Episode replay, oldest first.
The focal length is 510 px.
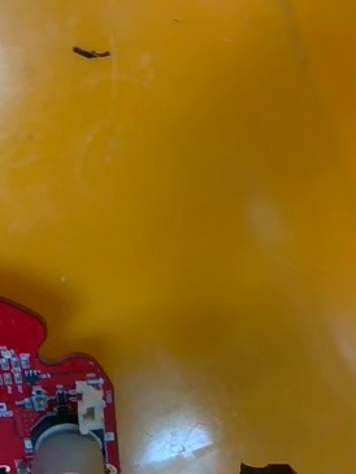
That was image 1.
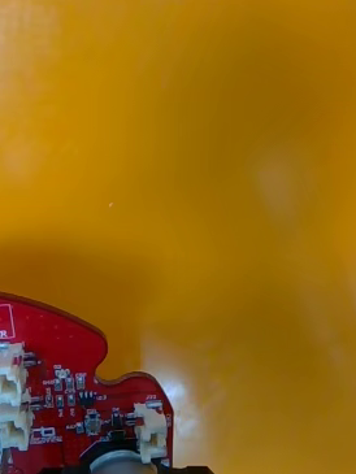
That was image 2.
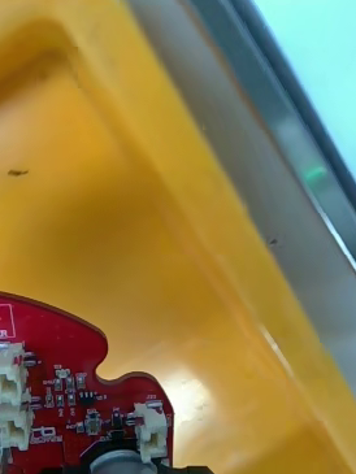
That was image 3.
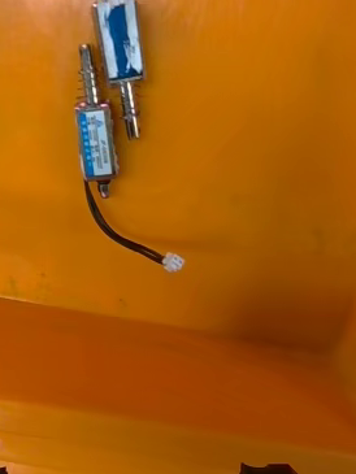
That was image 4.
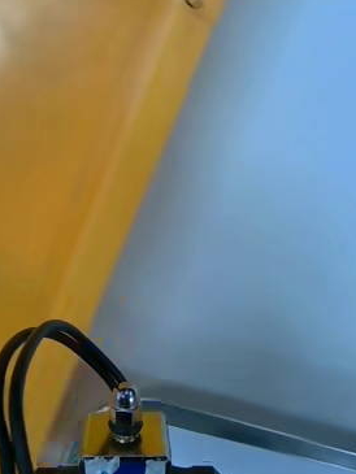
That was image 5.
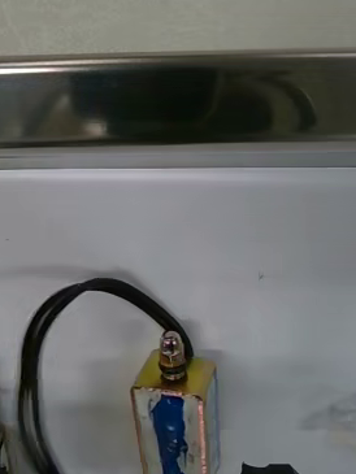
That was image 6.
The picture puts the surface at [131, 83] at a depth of 7.0 cm.
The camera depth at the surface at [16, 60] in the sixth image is 6.8 cm.
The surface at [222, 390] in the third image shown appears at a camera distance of 25.5 cm.
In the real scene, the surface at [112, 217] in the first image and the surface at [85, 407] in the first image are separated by 4.2 cm, point to point.
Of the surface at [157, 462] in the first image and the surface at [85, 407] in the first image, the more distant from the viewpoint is the surface at [157, 462] in the first image.
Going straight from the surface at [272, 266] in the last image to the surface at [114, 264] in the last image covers 3.4 cm.
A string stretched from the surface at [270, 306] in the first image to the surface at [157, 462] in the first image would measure 5.2 cm.
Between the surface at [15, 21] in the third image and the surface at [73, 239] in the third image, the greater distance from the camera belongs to the surface at [73, 239] in the third image.
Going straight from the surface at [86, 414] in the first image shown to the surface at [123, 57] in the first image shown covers 7.7 cm.
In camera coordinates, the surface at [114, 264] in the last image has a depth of 10.9 cm.
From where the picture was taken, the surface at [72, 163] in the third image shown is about 20.5 cm away.
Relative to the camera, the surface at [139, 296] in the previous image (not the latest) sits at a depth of 26.5 cm.
